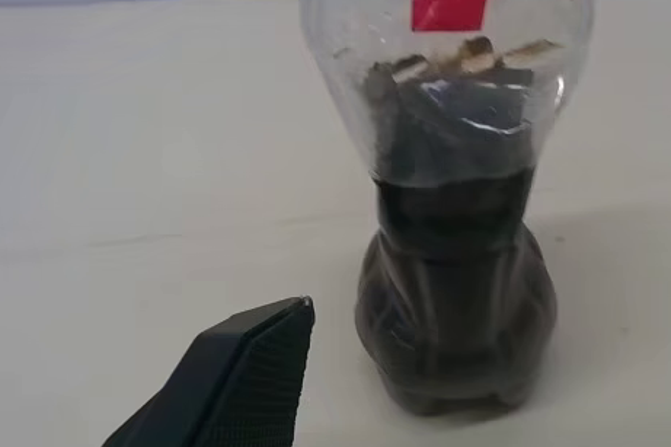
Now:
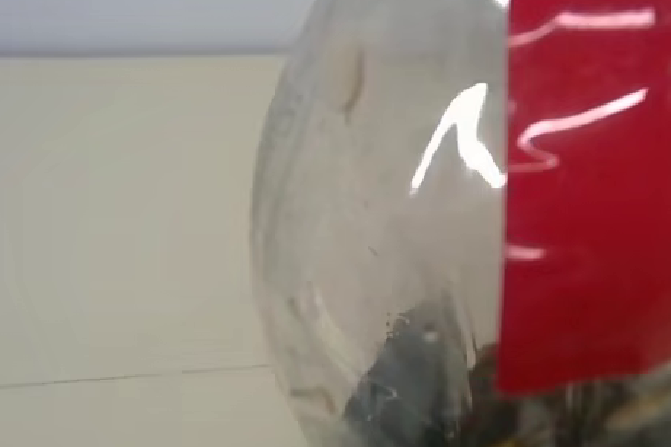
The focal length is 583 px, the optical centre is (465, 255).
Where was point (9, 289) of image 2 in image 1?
[29, 207]
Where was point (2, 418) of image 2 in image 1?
[44, 298]
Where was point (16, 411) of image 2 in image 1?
[55, 292]
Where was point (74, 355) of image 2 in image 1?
[97, 251]
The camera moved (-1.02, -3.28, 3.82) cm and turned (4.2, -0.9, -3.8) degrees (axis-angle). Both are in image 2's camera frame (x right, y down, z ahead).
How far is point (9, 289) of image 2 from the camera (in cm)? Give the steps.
Same point in image 1: (29, 207)
Lens distortion: too large to triangulate
Depth by eye ≈ 25.9 cm
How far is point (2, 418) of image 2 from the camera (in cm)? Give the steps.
Same point in image 1: (44, 298)
Lens distortion: too large to triangulate
Depth by eye ≈ 19.6 cm
